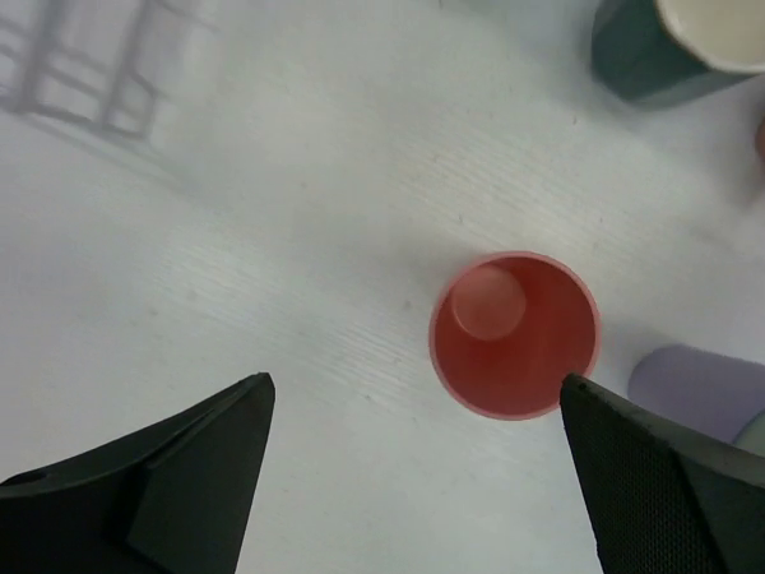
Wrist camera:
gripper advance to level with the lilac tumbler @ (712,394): 1.7 in
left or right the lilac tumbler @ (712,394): right
